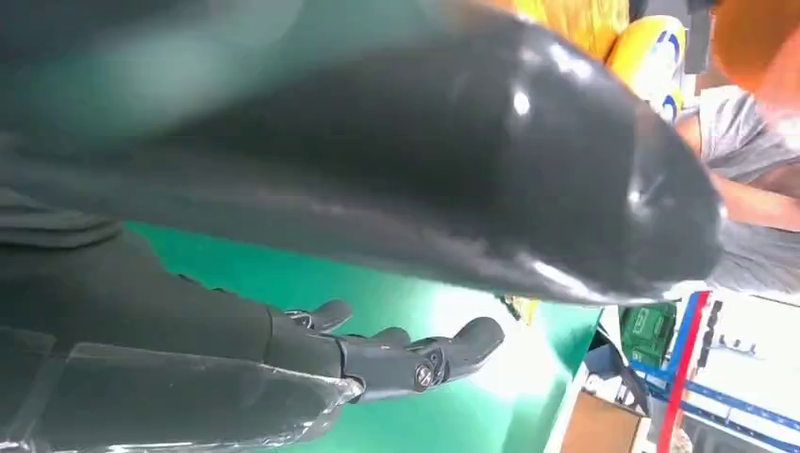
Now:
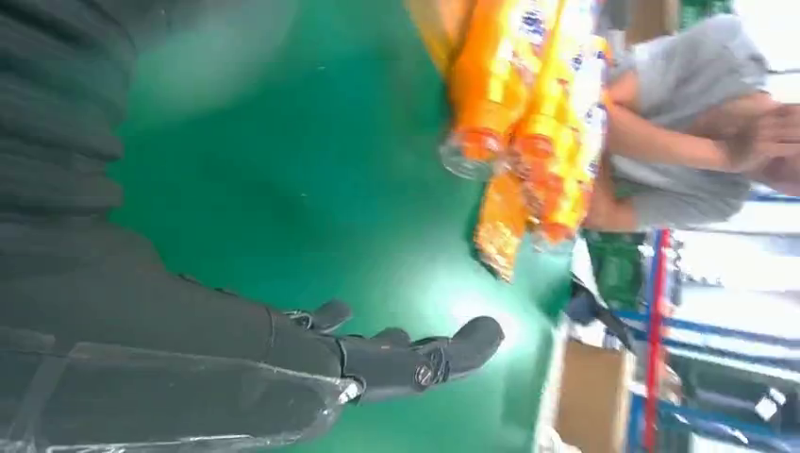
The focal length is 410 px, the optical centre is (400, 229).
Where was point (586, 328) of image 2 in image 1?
[602, 382]
